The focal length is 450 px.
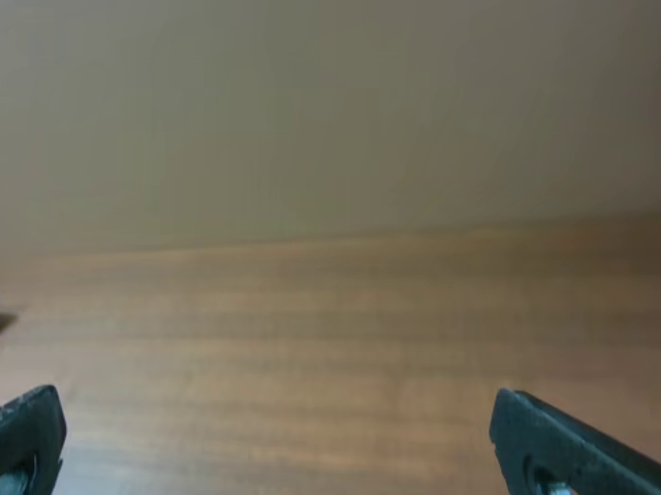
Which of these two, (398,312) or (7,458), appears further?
(398,312)

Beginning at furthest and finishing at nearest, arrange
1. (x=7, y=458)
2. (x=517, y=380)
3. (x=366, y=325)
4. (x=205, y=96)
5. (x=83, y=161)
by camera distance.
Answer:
(x=83, y=161)
(x=205, y=96)
(x=366, y=325)
(x=517, y=380)
(x=7, y=458)

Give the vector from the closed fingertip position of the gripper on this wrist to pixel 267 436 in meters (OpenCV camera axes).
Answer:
(-0.045, 0.127, 0.283)

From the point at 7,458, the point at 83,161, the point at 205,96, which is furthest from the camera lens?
the point at 83,161

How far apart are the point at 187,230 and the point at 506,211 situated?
1.564 feet

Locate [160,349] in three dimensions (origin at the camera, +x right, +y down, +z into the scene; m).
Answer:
(-0.196, 0.118, 0.497)

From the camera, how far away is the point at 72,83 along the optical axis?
603mm

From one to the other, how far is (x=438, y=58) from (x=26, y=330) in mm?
639

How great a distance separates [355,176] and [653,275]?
35.6 cm

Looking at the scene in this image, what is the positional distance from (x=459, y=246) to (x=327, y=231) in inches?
7.51

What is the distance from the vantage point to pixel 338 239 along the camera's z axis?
67.6cm

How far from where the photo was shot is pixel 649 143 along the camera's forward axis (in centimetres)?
57.2

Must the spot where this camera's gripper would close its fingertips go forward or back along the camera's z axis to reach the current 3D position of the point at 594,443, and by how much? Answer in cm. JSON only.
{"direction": "back", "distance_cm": 2.2}

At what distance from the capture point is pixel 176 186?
2.197 ft

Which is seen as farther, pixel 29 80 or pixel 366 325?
pixel 29 80

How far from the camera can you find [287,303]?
0.550 meters

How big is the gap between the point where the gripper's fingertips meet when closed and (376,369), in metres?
0.352

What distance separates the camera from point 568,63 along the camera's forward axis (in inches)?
20.99

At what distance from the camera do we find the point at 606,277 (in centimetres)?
51.5

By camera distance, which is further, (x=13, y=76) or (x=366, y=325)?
(x=13, y=76)

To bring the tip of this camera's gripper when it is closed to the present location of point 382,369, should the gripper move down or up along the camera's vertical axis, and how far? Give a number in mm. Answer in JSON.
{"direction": "down", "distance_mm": 81}

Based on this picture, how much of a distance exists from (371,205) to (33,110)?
52.6 centimetres

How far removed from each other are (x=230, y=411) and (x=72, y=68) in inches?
20.51

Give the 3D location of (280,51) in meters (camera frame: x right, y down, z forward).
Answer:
(-0.064, -0.246, 0.554)

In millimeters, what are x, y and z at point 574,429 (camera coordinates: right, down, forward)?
(40, 30, 77)

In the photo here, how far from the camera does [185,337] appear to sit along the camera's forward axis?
1.683ft

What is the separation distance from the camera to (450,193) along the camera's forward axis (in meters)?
0.629
